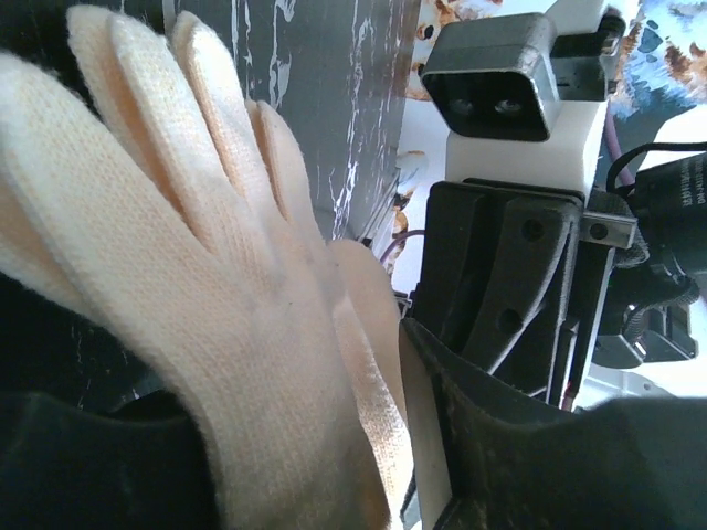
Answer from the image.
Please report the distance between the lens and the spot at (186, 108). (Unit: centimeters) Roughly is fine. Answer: Approx. 10 cm.
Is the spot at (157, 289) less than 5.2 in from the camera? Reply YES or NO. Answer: YES.
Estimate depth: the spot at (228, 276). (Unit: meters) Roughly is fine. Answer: Approx. 0.09 m.
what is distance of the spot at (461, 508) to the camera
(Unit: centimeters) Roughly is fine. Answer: Approx. 7 cm.
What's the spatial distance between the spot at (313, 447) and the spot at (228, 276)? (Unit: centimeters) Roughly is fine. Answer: Approx. 4 cm.
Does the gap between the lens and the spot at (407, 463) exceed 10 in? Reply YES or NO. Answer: NO.
